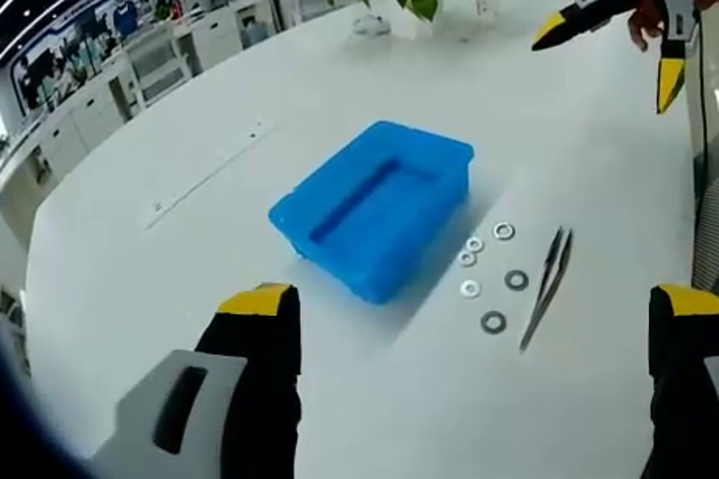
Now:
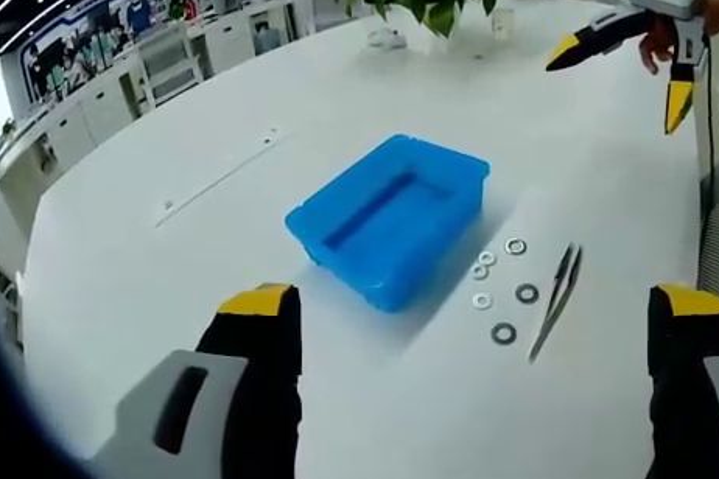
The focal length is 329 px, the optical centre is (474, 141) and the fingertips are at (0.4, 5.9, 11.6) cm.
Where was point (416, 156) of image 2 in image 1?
[399, 142]
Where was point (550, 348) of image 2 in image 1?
[541, 336]
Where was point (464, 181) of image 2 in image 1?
[448, 165]
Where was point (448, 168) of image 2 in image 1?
[432, 153]
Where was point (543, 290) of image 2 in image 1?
[533, 275]
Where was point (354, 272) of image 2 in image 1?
[340, 265]
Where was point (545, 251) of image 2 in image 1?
[534, 235]
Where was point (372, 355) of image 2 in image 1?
[362, 347]
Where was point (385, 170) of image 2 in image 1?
[368, 158]
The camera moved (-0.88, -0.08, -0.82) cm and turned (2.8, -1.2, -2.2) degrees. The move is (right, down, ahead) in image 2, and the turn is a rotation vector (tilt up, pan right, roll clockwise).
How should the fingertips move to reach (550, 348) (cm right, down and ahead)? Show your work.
Same point in image 1: (541, 336)
Lens distortion: too large to triangulate
Estimated depth ≈ 20.6 cm
Right of the camera ≈ 5.7 cm
Down from the camera ≈ 15.5 cm
Offset = (right, down, depth) - fingertips = (5.7, 15.5, 20.6) - (0.4, 5.9, 11.6) = (5.3, 9.6, 9.0) cm
Between the fingers? no
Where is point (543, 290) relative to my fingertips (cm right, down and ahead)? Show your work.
Same point in image 1: (533, 275)
Lens distortion: too large to triangulate
Estimated depth ≈ 25.3 cm
Right of the camera ≈ 5.9 cm
Down from the camera ≈ 12.5 cm
Offset = (right, down, depth) - fingertips = (5.9, 12.5, 25.3) - (0.4, 5.9, 11.6) = (5.5, 6.6, 13.7) cm
Between the fingers? no
